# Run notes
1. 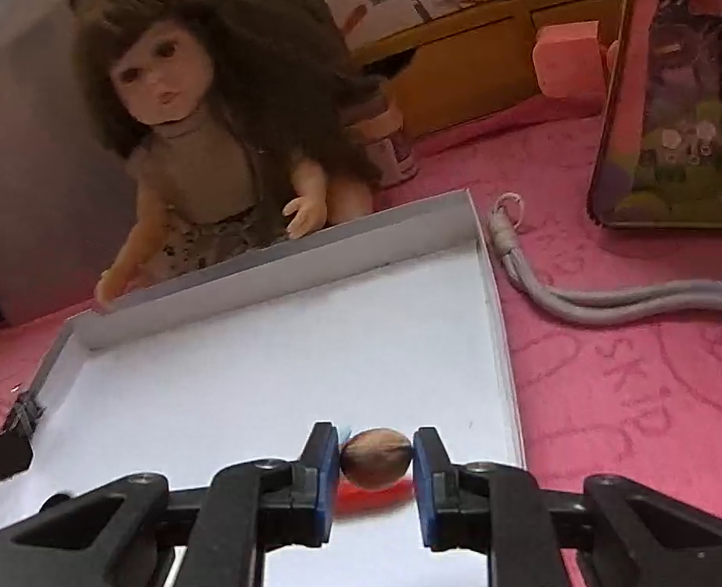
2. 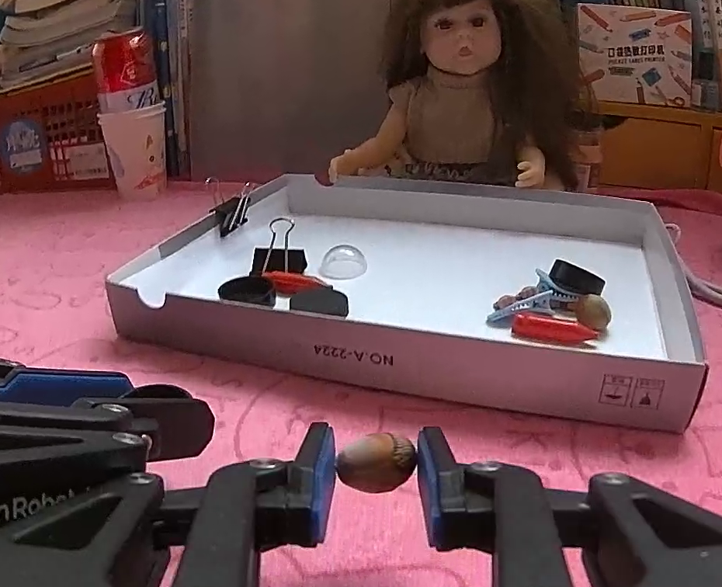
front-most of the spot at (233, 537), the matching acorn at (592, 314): the spot at (233, 537)
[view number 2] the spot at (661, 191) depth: 0.51 m
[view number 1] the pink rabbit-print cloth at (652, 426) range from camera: 0.20 m
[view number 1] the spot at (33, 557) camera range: 0.06 m
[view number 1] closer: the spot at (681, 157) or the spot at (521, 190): the spot at (681, 157)
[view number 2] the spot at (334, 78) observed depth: 0.58 m
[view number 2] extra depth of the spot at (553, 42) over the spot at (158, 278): 0.10 m
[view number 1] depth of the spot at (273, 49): 0.33 m
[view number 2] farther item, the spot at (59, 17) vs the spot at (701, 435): the spot at (59, 17)
